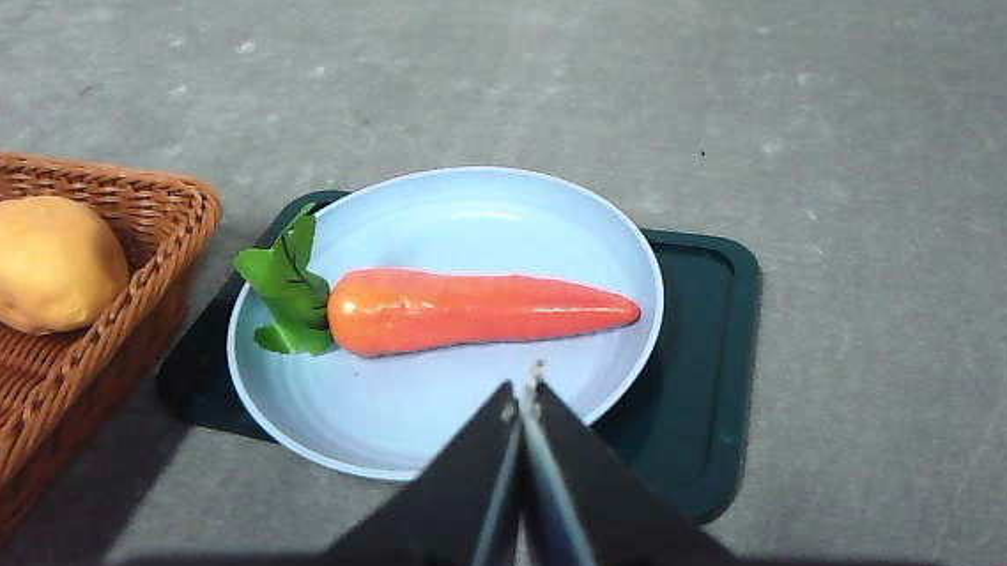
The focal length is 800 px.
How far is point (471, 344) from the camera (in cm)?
37.6
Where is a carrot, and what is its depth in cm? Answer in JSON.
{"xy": [384, 312], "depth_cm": 35.3}
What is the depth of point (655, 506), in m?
0.09
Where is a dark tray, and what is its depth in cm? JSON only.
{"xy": [675, 427], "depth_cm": 33.9}
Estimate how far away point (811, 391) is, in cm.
35.2
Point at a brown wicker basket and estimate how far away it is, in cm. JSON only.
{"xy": [38, 397], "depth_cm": 30.1}
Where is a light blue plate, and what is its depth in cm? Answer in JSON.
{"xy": [372, 418], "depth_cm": 35.0}
